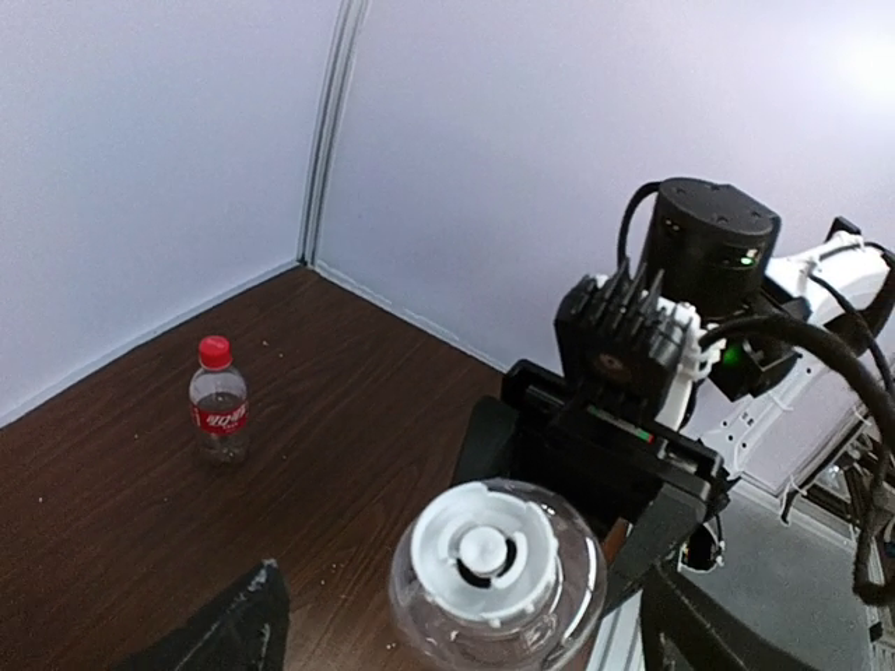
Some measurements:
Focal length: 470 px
Question: After a 40 cm push forward along its pointing axis, is the end effector still shy of the red-capped bottle at (218,392)? Yes or no?
Answer: no

Question: Looking at the gripper, is the red cap at (216,357) off to its left or its right?
Answer: Left for the red cap at (216,357).

Question: If we only count the gripper's forward direction, how far is the red cap at (216,357) from the fingertips? Report lengths in cm.
Answer: 29.2 cm from the fingertips.

Question: Which direction and how far sideways to align the fingertips with the red-capped bottle at (218,392)? Report lengths in cm.
Answer: 23.8 cm to the left or so.

